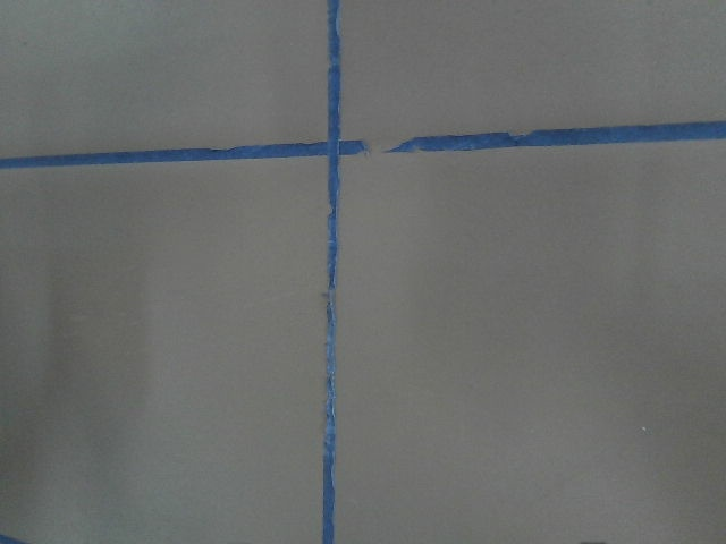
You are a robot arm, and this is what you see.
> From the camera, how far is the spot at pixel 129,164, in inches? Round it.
Maybe 18 in.
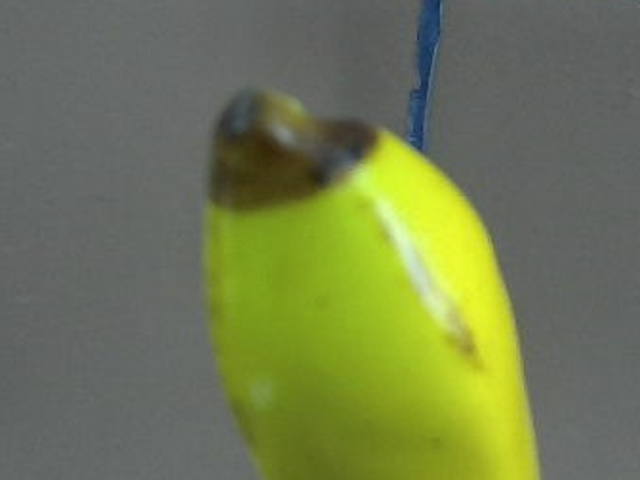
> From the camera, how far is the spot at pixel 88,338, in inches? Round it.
Maybe 17 in.
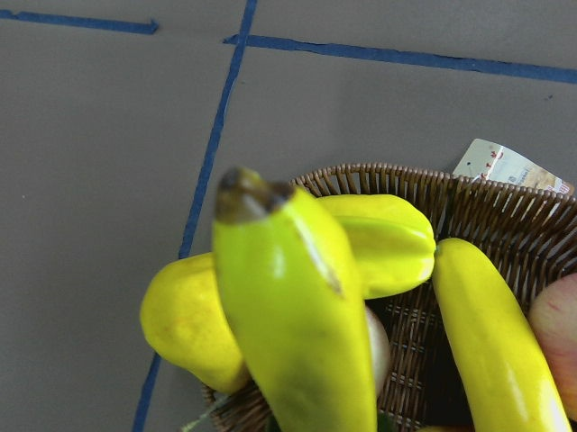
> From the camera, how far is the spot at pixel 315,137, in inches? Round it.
Maybe 13 in.
